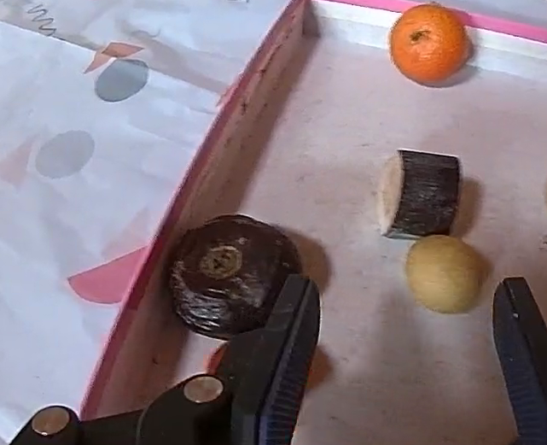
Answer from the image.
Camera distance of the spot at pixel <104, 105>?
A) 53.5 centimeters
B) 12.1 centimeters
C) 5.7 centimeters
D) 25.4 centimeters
D)
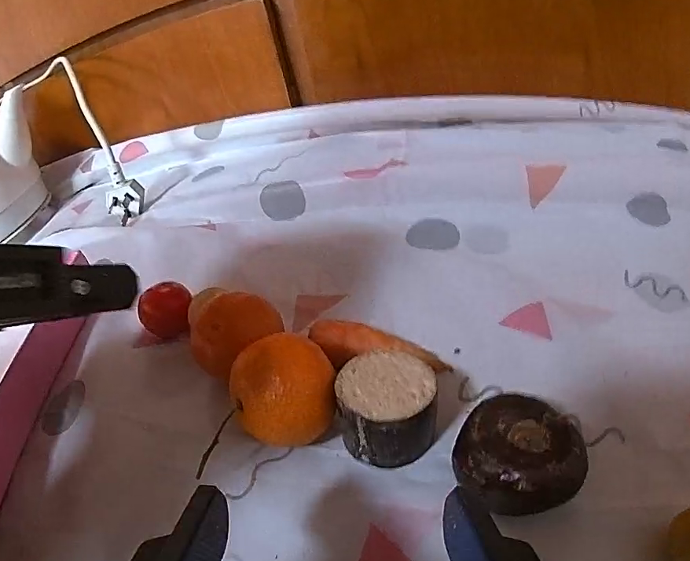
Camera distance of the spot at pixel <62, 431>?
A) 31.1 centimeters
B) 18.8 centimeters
B)
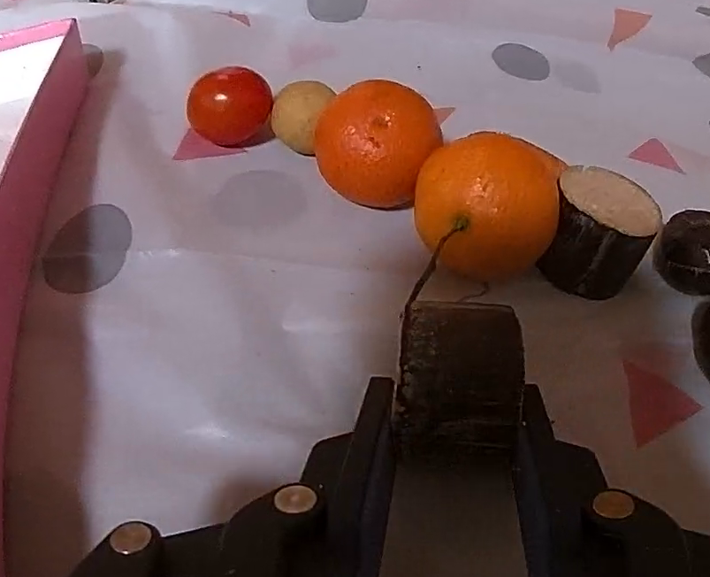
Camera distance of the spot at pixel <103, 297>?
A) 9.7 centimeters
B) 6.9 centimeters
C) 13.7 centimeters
C)
